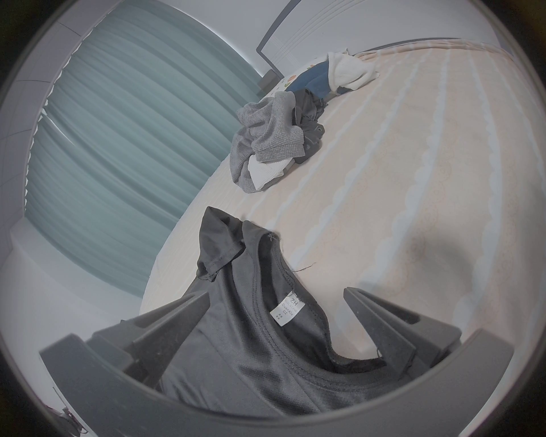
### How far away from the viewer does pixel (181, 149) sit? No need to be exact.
roughly 116 cm

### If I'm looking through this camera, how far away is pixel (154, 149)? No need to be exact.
roughly 105 cm

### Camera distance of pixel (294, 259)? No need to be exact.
roughly 16 cm

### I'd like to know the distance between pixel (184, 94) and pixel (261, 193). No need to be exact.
roughly 145 cm

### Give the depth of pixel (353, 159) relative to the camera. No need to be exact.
roughly 17 cm

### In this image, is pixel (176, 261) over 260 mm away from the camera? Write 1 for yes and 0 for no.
1

